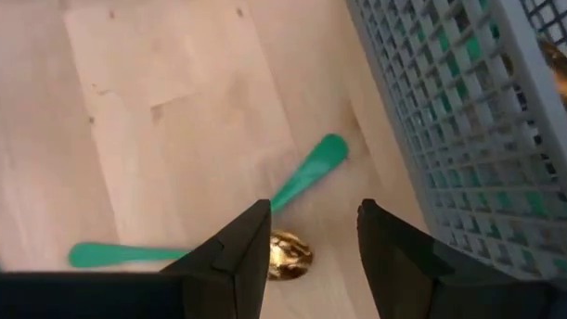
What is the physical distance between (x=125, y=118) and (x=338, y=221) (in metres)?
0.167

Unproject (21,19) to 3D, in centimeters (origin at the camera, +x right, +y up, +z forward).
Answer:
(-20.3, 10.8, 23.2)

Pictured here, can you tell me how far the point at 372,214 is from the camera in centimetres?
9.2

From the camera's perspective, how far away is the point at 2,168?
21.9 centimetres

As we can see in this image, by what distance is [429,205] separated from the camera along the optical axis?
0.587ft

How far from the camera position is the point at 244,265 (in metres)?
0.064

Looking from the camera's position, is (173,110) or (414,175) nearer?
(414,175)

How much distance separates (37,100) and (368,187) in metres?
0.251

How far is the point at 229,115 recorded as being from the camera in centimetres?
21.1

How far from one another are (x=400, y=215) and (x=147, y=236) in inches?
6.73

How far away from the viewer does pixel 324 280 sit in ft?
0.630

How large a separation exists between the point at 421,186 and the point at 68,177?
0.794 feet

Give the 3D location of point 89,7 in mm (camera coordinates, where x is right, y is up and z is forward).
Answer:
(-149, 117, 229)

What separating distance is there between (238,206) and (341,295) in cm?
8.8

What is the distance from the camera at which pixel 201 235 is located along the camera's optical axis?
20.2 cm

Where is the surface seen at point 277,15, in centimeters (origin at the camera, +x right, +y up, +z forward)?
(-0.4, 10.5, 21.7)

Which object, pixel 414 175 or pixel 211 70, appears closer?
pixel 414 175

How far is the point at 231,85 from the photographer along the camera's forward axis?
214 mm

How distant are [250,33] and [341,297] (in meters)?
0.191

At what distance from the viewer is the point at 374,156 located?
0.199m
